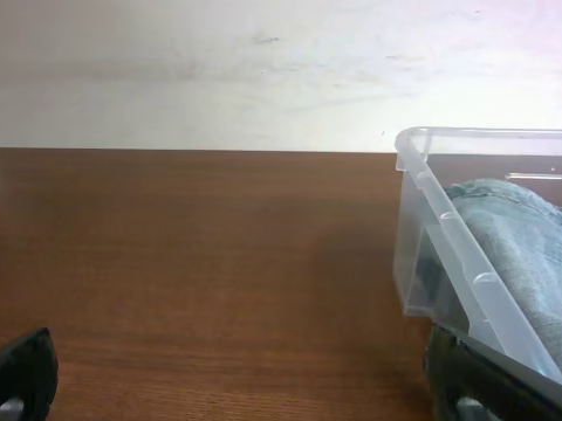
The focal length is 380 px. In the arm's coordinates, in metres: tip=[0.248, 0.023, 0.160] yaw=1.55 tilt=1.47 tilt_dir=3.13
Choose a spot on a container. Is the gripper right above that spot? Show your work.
Container: at (553, 161)
Going straight down, the gripper lands: below the image
Error right in the image ≈ 0.261 m
Error up in the image ≈ 0.232 m
Image right, in the arm's axes = (cos(yaw), sin(yaw)) = (cos(1.55), sin(1.55)) = (0.021, 1.000)
Image up, in the arm's axes = (-sin(yaw), cos(yaw)) = (-1.000, 0.021)
Move = error right × image right + error up × image up = 0.261 × (0.021, 1.000) + 0.232 × (-1.000, 0.021) = (-0.227, 0.266) m
New position = tip + move = (0.248, 0.023) + (-0.227, 0.266) = (0.021, 0.289) m
Distance to move = √((-0.227)² + 0.266²) = 0.350 m
Lined up (within 0.02 m)? 0.350 ≥ 0.02, so no
